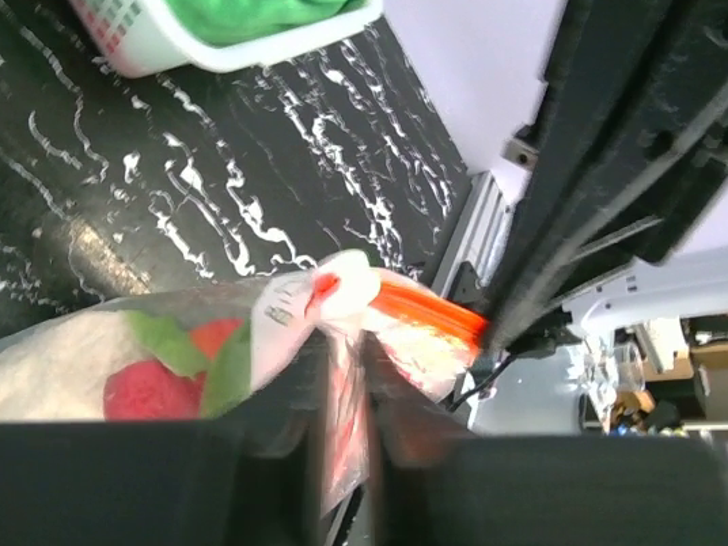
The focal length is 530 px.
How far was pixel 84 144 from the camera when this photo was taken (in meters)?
0.336

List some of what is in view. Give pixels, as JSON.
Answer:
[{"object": "red fruit", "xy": [143, 394]}]

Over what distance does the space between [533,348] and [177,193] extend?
38.4 centimetres

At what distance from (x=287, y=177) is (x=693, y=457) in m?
0.464

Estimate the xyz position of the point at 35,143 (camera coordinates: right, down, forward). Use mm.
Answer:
(-197, -78, 312)

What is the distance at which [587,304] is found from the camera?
20.49 inches

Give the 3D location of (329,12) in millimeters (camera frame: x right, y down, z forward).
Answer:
(-28, -212, 427)

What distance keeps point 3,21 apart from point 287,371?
0.335 m

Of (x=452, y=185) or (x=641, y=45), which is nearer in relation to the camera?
(x=641, y=45)

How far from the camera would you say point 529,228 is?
0.556 ft

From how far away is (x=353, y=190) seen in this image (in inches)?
21.87

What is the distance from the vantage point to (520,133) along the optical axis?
0.752 ft

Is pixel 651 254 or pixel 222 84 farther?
pixel 222 84

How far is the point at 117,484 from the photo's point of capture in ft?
0.102

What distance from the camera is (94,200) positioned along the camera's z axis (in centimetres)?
33.3

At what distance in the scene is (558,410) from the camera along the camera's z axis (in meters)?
0.862

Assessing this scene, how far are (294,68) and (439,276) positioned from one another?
11.71 inches

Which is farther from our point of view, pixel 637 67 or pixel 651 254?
pixel 651 254
